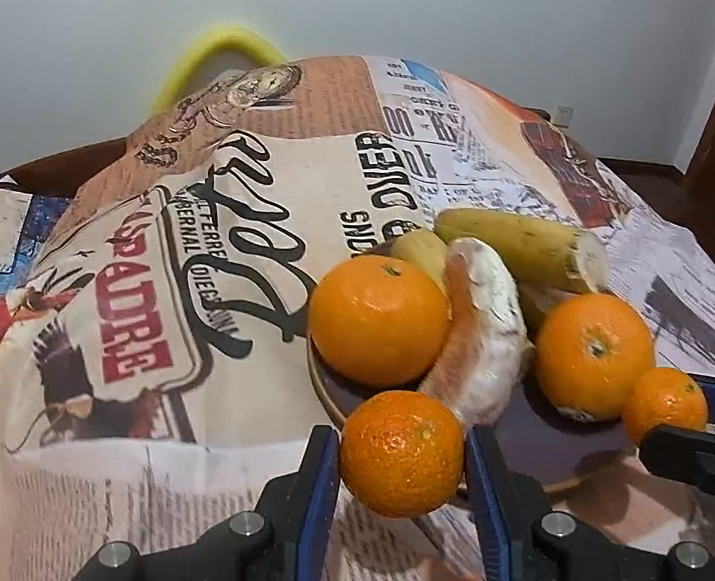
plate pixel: 559,454
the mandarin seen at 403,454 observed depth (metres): 0.108
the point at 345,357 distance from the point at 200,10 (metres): 1.286
